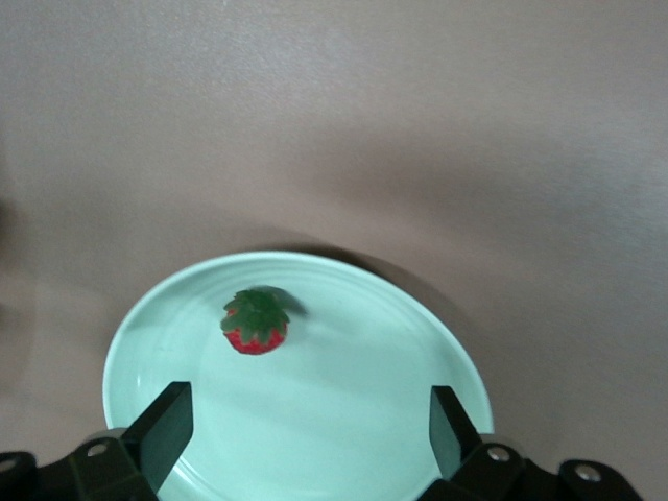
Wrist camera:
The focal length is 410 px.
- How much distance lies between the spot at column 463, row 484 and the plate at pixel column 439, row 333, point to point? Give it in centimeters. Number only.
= 9.3
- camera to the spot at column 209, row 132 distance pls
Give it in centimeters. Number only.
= 18.6
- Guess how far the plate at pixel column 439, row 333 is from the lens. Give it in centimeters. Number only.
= 17.7
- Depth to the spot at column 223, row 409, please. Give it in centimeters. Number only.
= 23.2
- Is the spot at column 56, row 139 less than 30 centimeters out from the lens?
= yes
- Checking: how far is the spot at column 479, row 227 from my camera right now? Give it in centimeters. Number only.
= 18.6
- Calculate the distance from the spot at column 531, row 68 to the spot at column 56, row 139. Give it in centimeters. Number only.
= 21.9
